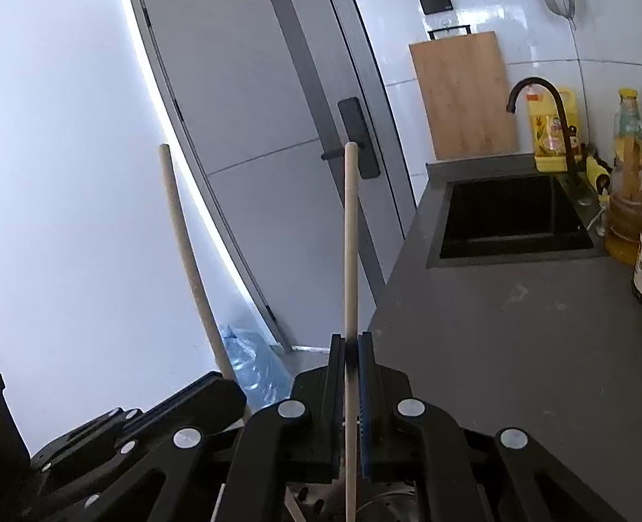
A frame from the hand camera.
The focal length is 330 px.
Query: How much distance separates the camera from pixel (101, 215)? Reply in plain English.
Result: The distance between the lens and pixel (101, 215) is 1069 mm.
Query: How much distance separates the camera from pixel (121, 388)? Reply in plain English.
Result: The distance between the lens and pixel (121, 388) is 1078 mm.
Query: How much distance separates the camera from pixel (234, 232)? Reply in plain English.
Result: The distance between the lens and pixel (234, 232) is 1530 mm.
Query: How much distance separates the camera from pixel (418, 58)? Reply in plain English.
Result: The distance between the lens and pixel (418, 58) is 784 mm.
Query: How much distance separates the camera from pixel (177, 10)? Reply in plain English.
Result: The distance between the lens and pixel (177, 10) is 983 mm.
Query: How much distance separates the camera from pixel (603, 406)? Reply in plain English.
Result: The distance between the lens and pixel (603, 406) is 233 mm.
